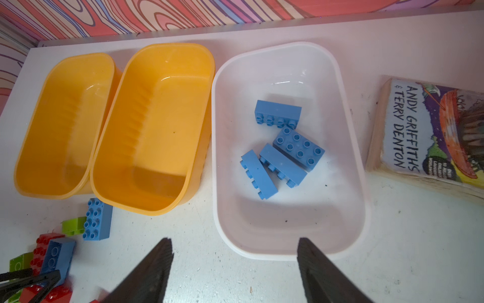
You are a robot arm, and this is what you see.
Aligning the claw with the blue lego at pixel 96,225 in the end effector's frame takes 8.7 inches left and 5.5 inches down.
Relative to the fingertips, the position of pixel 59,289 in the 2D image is lower.
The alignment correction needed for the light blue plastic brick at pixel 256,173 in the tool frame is 1.4 inches right and 1.6 inches down.
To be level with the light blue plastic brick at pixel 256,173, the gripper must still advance 5.1 inches.
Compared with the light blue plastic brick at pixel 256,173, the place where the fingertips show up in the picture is lower.
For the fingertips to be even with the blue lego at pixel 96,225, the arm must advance 5.4 inches.
